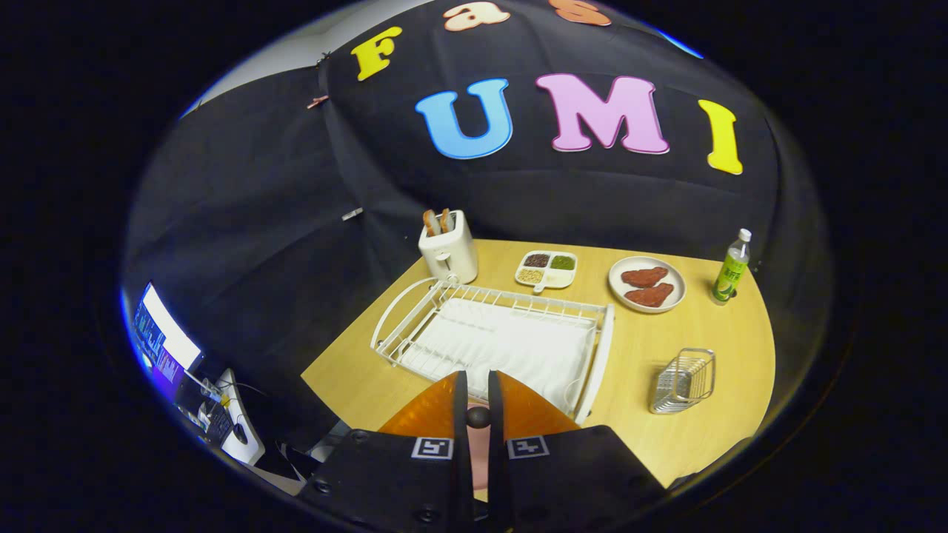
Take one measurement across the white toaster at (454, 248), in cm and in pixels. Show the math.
True span ≈ 12.7 cm
Edge pixels: (425, 260), (472, 242)
Span in the image = √((472 - 425)² + (260 - 242)²) = 50 px
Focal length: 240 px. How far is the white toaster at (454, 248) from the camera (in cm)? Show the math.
Distance from the camera = focal length × true span / span in the image = 240 × 12.7 / 50 = 61.0 cm
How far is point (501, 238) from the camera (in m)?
0.88
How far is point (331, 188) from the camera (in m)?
0.78
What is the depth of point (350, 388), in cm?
42.1
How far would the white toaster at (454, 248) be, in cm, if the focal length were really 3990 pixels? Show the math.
Distance from the camera = focal length × true span / span in the image = 3990 × 12.7 / 50 = 1013.5 cm
